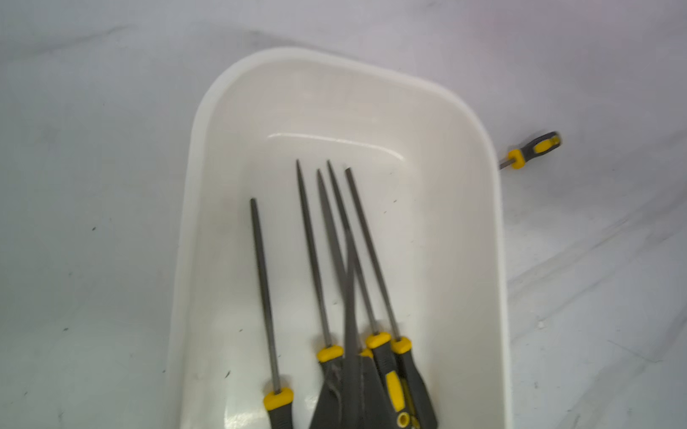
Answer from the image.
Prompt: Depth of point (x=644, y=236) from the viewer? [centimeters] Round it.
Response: 36

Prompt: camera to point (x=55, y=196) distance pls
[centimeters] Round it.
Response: 15

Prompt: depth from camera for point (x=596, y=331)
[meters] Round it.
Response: 0.30

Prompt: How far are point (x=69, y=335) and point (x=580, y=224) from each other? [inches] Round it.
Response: 17

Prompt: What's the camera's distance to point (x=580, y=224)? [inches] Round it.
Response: 12

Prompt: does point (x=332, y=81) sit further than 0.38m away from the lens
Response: nope

